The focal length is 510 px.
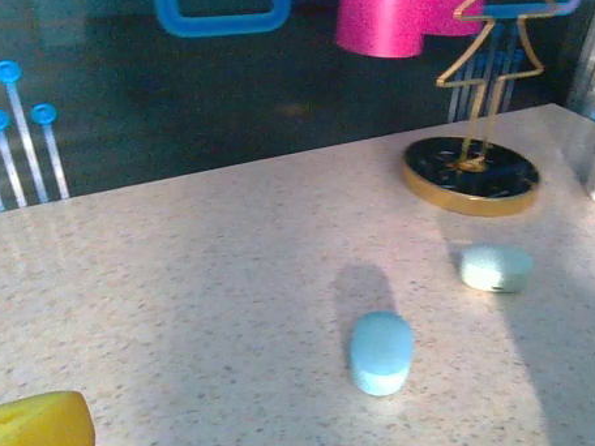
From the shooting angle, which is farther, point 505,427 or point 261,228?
point 261,228

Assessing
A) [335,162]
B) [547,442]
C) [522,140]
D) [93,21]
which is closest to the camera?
[547,442]

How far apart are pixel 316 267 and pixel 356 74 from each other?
0.28 metres

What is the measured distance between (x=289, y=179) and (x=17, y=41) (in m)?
0.27

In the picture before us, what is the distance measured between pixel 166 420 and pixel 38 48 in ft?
1.07

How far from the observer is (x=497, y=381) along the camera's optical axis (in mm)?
333

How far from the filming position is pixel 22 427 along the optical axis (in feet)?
0.25

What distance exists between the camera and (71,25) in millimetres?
444

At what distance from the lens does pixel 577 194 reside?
55.2 cm

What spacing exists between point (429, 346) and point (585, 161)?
42.0cm

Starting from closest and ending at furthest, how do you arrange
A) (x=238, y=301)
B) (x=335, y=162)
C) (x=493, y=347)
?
1. (x=493, y=347)
2. (x=238, y=301)
3. (x=335, y=162)

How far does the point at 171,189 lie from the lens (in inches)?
20.92

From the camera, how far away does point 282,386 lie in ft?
1.08

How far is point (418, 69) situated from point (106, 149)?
0.38m

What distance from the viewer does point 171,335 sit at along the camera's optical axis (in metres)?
0.36

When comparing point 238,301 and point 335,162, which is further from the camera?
point 335,162

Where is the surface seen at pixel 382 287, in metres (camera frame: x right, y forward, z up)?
(0.071, 0.413, -0.053)

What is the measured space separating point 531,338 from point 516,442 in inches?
3.81

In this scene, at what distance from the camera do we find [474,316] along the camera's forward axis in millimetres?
387

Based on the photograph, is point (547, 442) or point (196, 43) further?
point (196, 43)

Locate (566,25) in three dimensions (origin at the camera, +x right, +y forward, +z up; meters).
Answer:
(0.399, 0.726, 0.293)

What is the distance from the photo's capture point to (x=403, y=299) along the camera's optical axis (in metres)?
0.40

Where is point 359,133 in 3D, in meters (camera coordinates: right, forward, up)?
(0.080, 0.645, 0.113)
